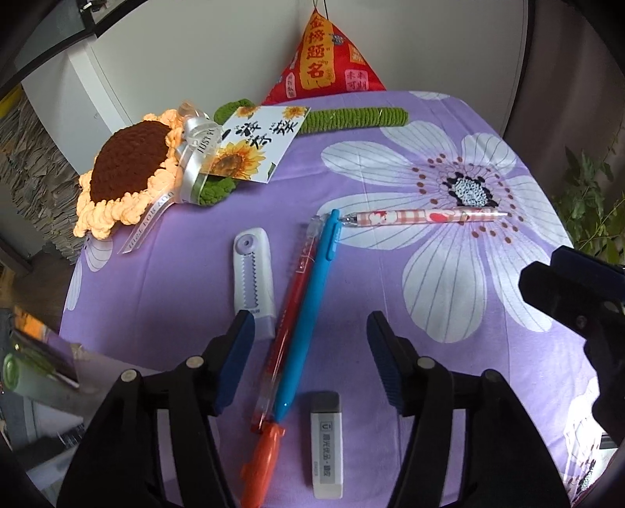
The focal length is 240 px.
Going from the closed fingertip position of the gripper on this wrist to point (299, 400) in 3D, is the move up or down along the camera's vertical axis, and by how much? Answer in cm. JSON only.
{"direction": "down", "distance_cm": 4.7}

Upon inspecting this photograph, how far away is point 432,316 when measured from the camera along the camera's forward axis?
130 millimetres

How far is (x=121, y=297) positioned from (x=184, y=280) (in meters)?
0.08

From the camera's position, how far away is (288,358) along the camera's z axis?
12.5 cm

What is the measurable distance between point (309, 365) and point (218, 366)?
0.07 m

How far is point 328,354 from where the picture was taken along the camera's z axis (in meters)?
0.13

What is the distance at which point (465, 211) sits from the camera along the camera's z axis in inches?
6.20

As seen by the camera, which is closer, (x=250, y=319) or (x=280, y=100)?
(x=250, y=319)

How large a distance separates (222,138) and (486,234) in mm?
253

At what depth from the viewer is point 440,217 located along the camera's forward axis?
159 millimetres

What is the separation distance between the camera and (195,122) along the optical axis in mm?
169

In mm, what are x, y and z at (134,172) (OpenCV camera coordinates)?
(-186, -86, 186)

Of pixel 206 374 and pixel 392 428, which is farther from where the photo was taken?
pixel 392 428

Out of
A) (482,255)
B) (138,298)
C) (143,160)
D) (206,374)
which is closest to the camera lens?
(206,374)

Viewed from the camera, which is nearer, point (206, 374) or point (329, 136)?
point (206, 374)

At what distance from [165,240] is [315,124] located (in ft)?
0.62

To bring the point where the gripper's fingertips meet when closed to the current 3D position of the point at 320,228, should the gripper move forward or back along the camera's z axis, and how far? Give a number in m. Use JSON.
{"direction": "forward", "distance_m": 0.042}

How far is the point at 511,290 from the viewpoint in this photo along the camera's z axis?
125 millimetres

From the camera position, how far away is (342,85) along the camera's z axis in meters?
0.30

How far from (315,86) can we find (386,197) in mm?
266

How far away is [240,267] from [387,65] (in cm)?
53.5

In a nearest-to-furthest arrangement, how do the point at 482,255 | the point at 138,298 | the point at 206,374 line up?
the point at 206,374, the point at 482,255, the point at 138,298

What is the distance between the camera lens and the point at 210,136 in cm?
18.1

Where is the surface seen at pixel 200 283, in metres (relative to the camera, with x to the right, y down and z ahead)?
(-0.085, 0.021, 0.165)

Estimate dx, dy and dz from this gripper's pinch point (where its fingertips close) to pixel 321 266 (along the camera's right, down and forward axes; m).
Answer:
(0.005, -0.028, 0.018)

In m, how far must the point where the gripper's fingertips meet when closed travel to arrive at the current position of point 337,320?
0.02

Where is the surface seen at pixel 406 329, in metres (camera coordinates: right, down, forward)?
(0.054, 0.044, 0.129)
